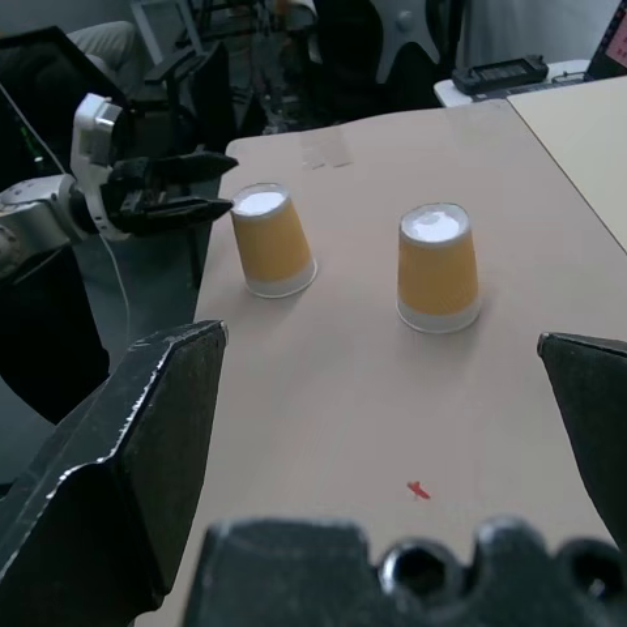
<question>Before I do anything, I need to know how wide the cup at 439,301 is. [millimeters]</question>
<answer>That'd be about 59 millimeters.</answer>
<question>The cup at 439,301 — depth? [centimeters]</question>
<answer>39.7 centimeters from the camera.</answer>
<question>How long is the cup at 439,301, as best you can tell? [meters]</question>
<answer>0.100 meters end to end.</answer>
